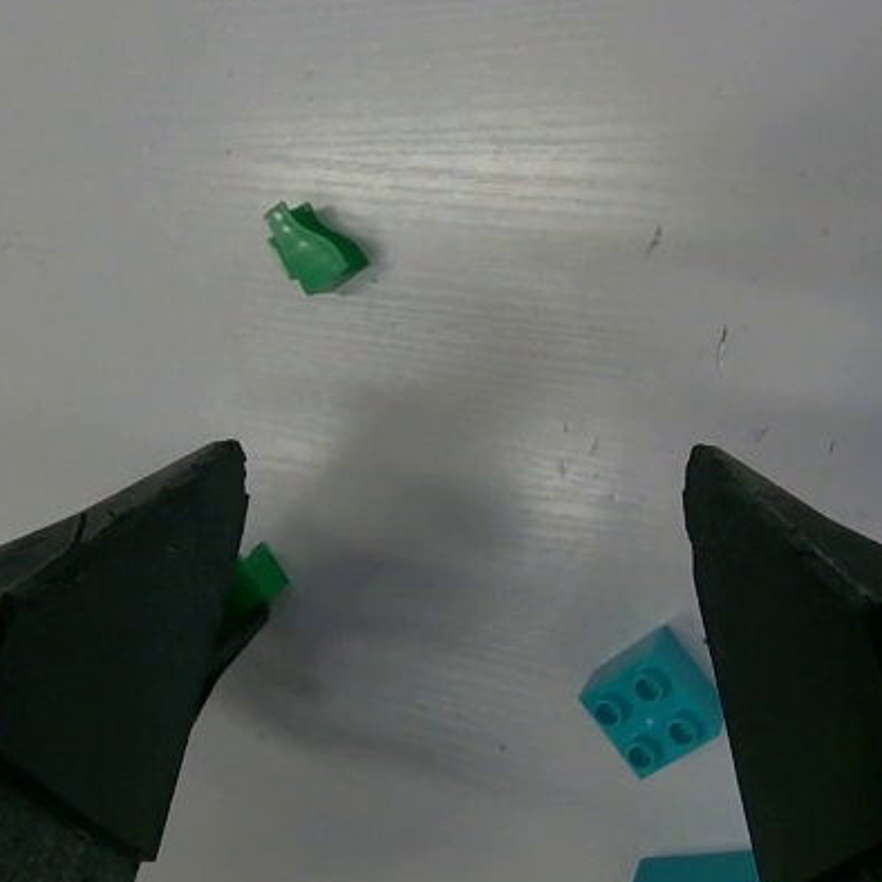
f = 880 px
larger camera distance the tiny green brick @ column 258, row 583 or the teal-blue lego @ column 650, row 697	the tiny green brick
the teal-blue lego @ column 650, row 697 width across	4 centimetres
